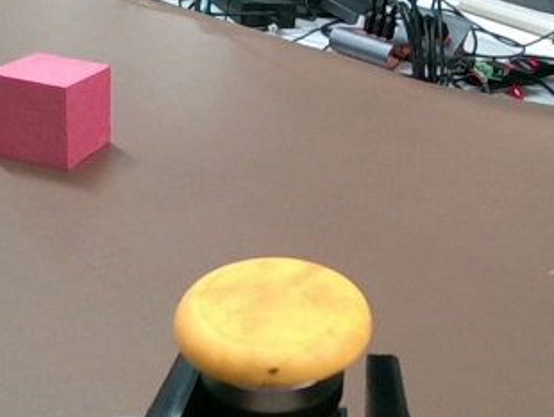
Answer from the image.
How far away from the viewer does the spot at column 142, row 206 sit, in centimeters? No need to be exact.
44cm
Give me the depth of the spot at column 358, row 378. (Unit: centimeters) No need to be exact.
31cm
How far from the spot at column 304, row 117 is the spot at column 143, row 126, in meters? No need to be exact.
0.14m
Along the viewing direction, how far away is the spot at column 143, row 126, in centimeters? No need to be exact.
56cm
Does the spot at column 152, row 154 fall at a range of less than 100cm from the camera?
Yes
